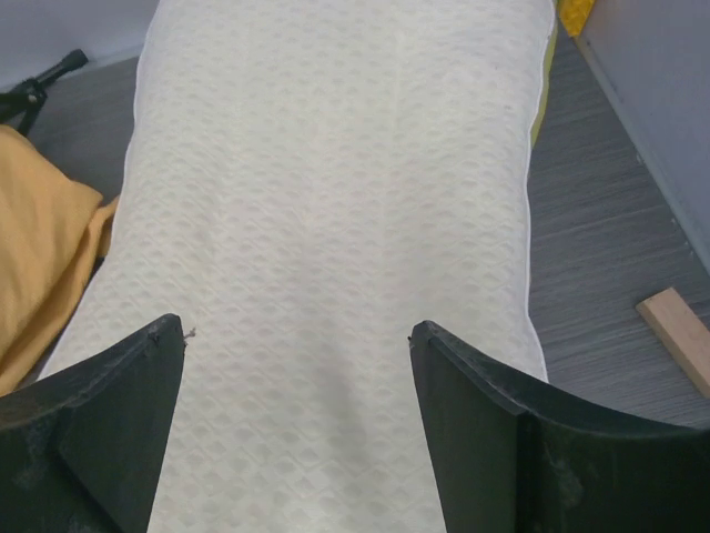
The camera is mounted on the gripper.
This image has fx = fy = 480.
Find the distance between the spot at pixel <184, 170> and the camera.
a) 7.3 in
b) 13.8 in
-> b
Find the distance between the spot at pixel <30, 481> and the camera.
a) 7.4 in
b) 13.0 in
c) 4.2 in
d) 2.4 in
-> d
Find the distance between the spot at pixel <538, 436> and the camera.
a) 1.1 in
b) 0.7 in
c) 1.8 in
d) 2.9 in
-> d
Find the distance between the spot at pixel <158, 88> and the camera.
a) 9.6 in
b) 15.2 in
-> b
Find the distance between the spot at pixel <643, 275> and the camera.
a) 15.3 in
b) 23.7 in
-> a
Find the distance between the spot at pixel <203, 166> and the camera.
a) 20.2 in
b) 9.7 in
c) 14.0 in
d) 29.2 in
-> c
